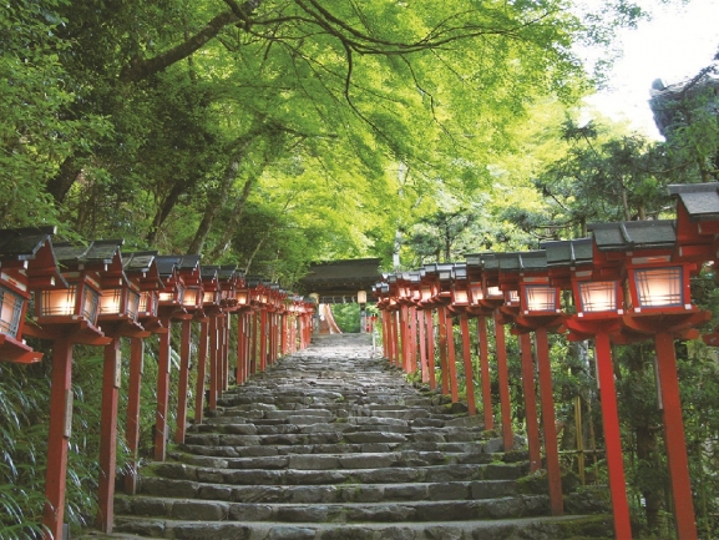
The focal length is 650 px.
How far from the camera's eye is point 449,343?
14.5 meters

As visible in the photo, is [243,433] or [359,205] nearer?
[243,433]

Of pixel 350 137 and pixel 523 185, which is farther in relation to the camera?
pixel 523 185

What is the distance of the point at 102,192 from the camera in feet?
33.1

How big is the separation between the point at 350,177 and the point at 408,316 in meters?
5.33

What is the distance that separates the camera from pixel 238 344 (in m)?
17.4

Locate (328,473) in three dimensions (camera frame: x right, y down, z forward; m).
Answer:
(-0.50, 3.22, 10.25)

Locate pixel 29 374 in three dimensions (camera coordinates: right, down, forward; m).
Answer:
(-4.00, 1.27, 7.72)

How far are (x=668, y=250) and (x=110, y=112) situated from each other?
7.51 m

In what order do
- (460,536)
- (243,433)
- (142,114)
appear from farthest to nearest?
(243,433)
(142,114)
(460,536)

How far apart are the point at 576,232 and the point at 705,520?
5612mm

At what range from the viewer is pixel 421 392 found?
16438mm

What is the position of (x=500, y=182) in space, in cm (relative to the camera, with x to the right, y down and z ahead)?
(365, -227, 1690)

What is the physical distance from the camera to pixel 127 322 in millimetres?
7792

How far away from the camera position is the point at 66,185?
8935 mm

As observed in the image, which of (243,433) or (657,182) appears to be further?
(243,433)

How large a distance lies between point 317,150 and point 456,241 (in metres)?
8.46

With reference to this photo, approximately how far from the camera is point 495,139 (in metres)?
11.0

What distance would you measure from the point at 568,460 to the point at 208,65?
10.5 metres

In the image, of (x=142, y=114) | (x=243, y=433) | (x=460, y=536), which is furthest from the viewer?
(x=243, y=433)

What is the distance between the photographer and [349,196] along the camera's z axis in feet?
60.9

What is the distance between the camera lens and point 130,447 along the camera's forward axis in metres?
9.37

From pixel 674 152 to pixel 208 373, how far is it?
1185cm
